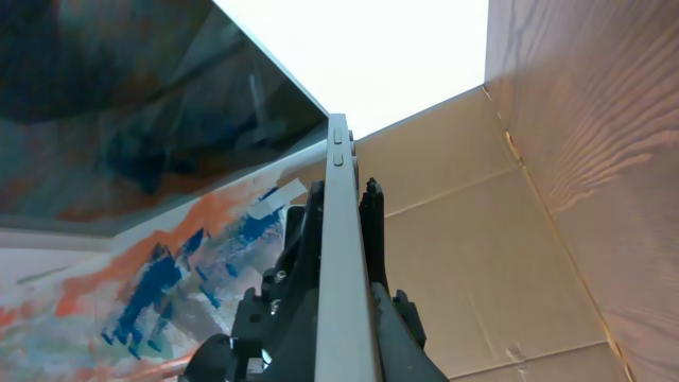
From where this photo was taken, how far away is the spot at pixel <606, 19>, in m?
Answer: Approx. 0.305 meters
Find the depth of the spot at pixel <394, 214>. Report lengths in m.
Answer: Approx. 0.842 meters
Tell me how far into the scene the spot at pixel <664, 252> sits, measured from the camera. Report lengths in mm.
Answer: Approx. 361 millimeters
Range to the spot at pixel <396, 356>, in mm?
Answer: Approx. 64 millimeters
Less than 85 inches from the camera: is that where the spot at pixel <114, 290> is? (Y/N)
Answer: Y
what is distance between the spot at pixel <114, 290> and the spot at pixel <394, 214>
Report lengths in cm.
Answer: Approx. 90.2 centimeters
